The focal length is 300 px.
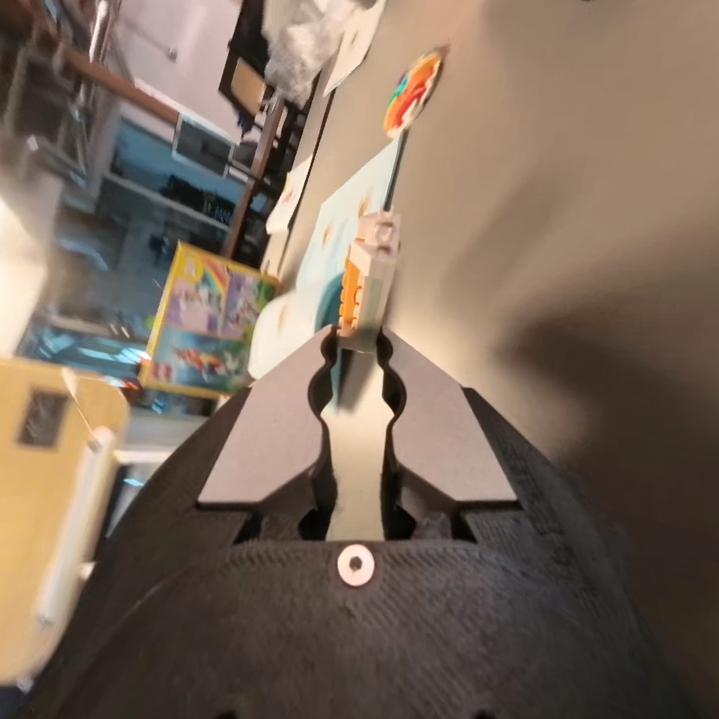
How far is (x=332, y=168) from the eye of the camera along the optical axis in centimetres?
40.0

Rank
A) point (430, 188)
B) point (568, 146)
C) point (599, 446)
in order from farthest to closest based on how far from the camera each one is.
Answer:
point (430, 188) → point (568, 146) → point (599, 446)

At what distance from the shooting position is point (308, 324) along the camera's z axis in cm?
23.5

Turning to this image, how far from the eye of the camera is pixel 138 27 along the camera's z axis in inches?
190.15

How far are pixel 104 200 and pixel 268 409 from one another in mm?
6686

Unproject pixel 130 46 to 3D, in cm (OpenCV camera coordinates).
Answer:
(-368.3, -503.0, 484.4)

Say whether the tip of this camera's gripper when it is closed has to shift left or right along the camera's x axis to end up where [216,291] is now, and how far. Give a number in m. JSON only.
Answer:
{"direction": "left", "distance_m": 0.201}

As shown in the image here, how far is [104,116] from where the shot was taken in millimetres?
4375

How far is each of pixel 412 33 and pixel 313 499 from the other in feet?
1.367

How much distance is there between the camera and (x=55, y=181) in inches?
142.88

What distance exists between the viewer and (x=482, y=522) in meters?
0.060

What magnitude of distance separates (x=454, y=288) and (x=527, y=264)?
4.0 cm

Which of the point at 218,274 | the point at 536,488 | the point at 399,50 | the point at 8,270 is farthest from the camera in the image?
the point at 8,270

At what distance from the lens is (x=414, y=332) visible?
0.184 meters

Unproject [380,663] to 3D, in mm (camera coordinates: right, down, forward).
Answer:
(3, 41, 40)

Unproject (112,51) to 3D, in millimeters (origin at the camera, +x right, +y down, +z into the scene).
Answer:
(-3378, -4207, 4120)

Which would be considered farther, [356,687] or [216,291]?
[216,291]

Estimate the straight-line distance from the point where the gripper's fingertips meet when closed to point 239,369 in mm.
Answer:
347

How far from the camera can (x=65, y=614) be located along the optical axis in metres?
0.345

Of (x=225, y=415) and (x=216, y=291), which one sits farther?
(x=216, y=291)

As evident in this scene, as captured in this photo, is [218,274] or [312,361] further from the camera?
[218,274]

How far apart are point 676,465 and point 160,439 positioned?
5779mm

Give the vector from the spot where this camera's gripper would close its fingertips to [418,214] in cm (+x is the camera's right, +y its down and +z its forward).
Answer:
(4.1, -8.6, 5.9)

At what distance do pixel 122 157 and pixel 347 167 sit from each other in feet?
21.701

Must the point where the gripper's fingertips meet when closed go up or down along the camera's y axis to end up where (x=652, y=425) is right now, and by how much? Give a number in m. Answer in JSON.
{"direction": "down", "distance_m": 0.034}

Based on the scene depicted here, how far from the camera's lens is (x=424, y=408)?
87 millimetres
